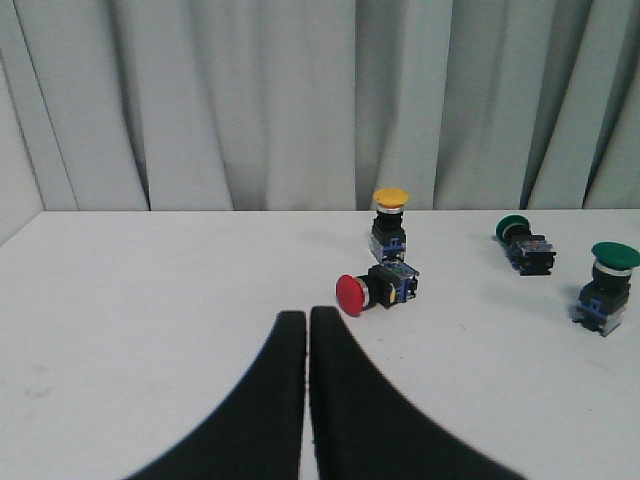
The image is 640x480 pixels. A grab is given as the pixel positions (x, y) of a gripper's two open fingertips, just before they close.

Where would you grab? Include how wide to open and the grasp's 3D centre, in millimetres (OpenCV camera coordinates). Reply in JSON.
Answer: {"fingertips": [[493, 255], [565, 264]], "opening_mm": 73, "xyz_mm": [228, 46, 540]}

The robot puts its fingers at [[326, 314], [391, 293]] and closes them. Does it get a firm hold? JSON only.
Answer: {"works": false, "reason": "finger_hits_object"}

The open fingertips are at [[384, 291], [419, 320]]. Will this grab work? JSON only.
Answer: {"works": false, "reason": "finger_hits_object"}

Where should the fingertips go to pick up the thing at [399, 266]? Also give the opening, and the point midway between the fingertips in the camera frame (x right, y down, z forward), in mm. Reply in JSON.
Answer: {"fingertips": [[338, 310], [421, 289]], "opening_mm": 90, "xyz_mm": [59, 79, 472]}

